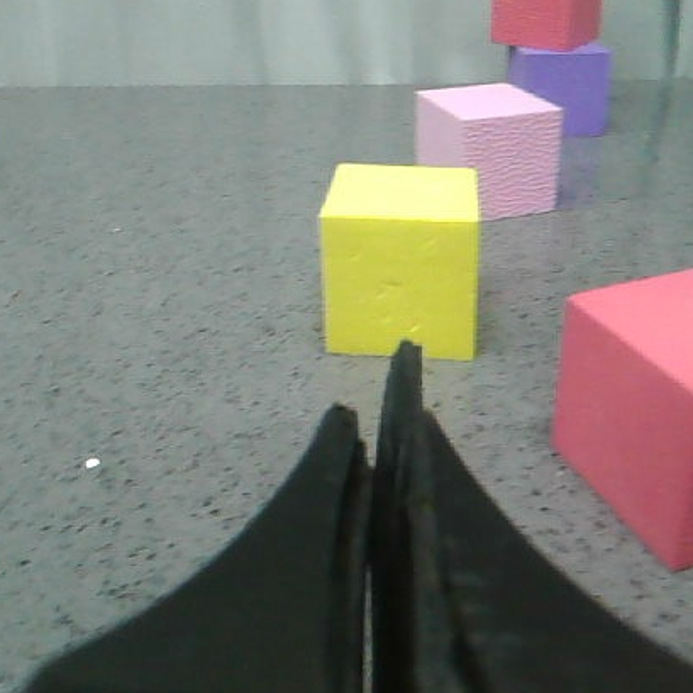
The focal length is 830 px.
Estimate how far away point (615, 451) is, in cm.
24.8
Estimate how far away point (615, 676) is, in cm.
6.1
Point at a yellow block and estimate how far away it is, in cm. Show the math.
Location: (399, 227)
Edge pixels: (322, 258), (478, 264)
Size in pixels = sqrt((478 - 322)^2 + (264 - 258)^2) = 156 px
True size ≈ 5.9 cm
Depth = focal length * true size / size in pixels = 830 * 5.9 / 156 = 31.4 cm
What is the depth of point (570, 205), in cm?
48.3
